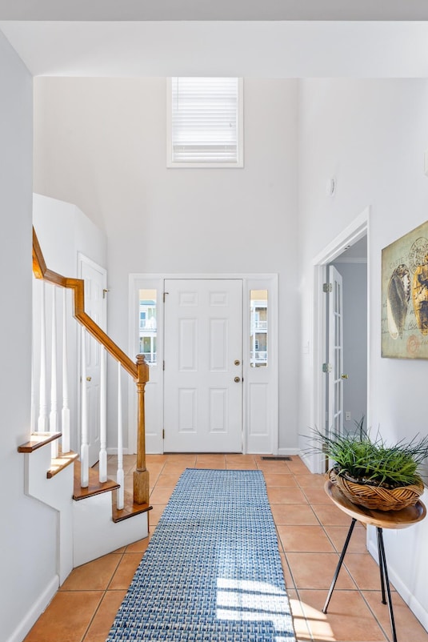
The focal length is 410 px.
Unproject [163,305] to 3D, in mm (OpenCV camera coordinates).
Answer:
(-533, -156, 4368)

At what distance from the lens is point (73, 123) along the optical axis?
176 inches

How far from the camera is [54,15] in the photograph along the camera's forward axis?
1.16 m

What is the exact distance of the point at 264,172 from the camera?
4.44 meters

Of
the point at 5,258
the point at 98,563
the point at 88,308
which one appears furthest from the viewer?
the point at 88,308

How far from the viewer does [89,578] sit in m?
2.00

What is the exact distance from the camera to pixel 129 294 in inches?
173

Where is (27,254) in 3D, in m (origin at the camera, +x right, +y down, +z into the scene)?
(-0.81, -0.28, 1.82)

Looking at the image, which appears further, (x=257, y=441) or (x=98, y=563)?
(x=257, y=441)

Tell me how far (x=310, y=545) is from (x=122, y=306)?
2.99 metres

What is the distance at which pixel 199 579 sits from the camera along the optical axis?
1951 mm

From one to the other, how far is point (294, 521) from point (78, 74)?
2770mm

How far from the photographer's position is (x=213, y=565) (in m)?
2.08

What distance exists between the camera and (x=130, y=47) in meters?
1.66

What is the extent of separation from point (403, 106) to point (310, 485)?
275cm

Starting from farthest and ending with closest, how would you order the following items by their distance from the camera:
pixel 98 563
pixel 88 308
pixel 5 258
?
1. pixel 88 308
2. pixel 98 563
3. pixel 5 258

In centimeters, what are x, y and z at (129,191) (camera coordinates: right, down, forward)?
(-89, -136, 444)

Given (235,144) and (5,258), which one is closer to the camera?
(5,258)

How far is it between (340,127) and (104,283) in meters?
2.62

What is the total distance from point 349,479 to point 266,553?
0.97m

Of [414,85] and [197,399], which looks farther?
[197,399]

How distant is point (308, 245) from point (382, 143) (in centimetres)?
175

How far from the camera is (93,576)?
2.01 meters
